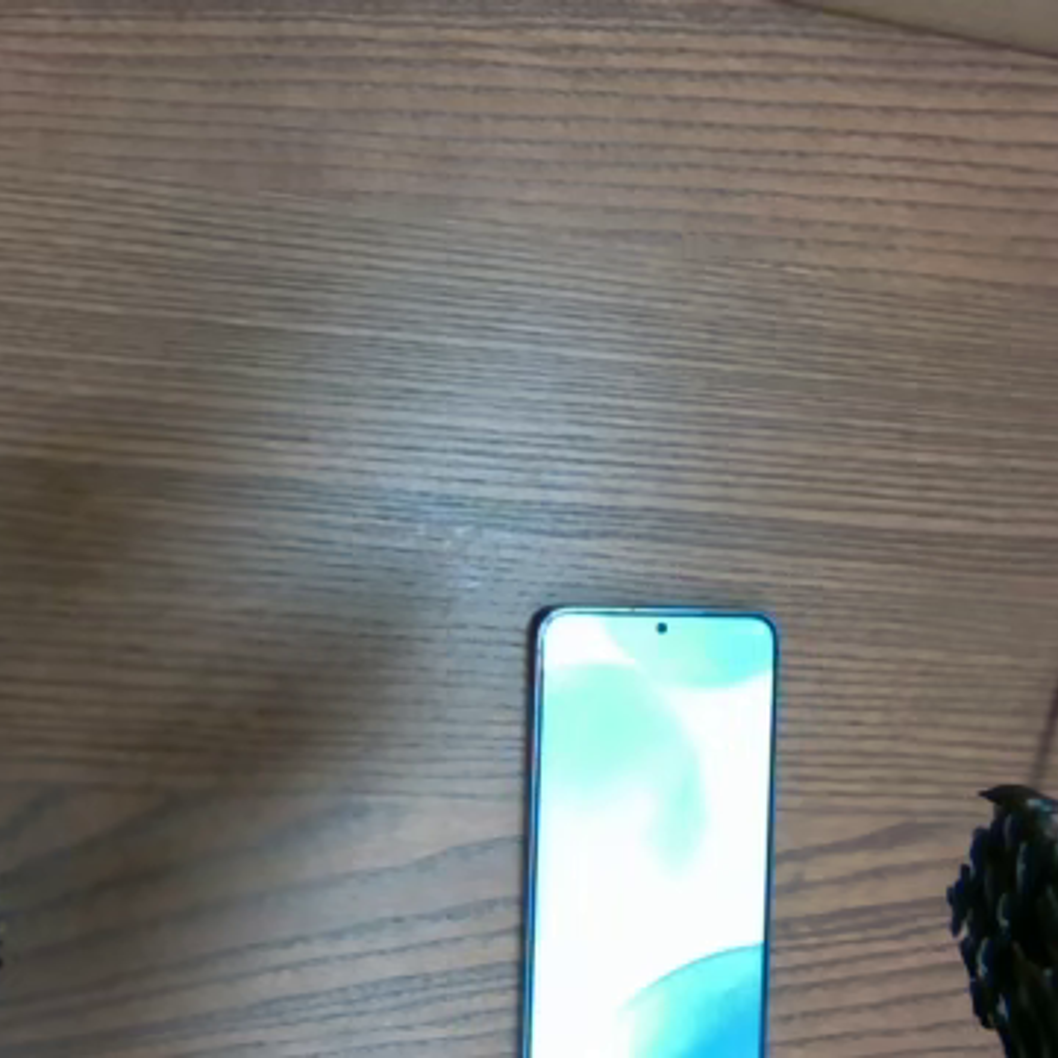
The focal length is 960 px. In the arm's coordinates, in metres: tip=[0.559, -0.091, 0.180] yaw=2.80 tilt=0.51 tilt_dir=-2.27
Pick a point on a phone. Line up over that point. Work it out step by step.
Phone: at (653, 677)
Going straight down, the gripper lands at: (321, 659)
Gap right in the picture ≈ 0.096 m
Gap up in the picture ≈ -0.004 m
Picture right, in the arm's axes = (cos(yaw), sin(yaw)) = (cos(2.80), sin(2.80)) = (-0.942, 0.335)
Picture up, in the arm's axes = (-sin(yaw), cos(yaw)) = (-0.335, -0.942)
Move = gap right × picture right + gap up × picture up = 0.096 × (-0.942, 0.335) + (-0.004) × (-0.335, -0.942) = (-0.089, 0.036) m
Goal = tip + move = (0.559, -0.091) + (-0.089, 0.036) = (0.470, -0.055) m
Length of the move = √((-0.089)² + 0.036²) = 0.096 m
Already lined up (within 0.02 m)? 0.096 ≥ 0.02, so no
